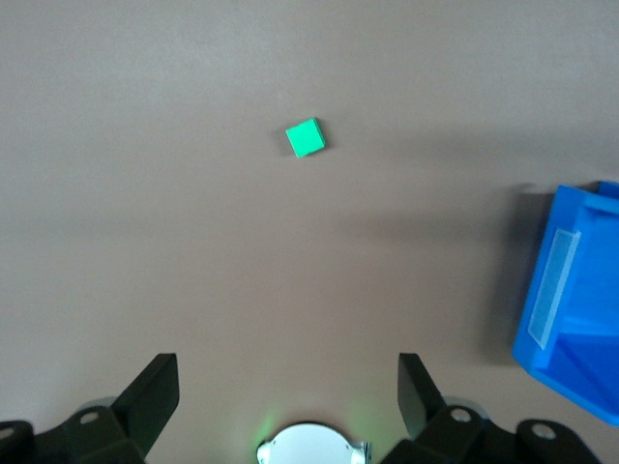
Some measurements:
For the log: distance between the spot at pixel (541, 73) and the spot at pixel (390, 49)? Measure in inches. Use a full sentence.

Measured in 3D, the distance from the spot at pixel (541, 73) to the spot at pixel (390, 49) is 6.9 inches.

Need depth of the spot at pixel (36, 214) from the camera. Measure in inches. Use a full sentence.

Measured from the camera, the spot at pixel (36, 214) is 20.9 inches away.

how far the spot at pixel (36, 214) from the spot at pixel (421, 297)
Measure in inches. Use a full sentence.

A straight line from the spot at pixel (36, 214) to the spot at pixel (421, 297) would be 22.1 inches long.

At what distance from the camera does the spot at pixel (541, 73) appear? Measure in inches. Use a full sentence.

The camera sees the spot at pixel (541, 73) at a depth of 16.7 inches.

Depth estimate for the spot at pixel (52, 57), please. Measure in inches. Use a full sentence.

The spot at pixel (52, 57) is at a depth of 17.8 inches.

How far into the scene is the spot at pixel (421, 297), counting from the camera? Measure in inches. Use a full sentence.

From the viewpoint of this photo, the spot at pixel (421, 297) is 21.1 inches away.

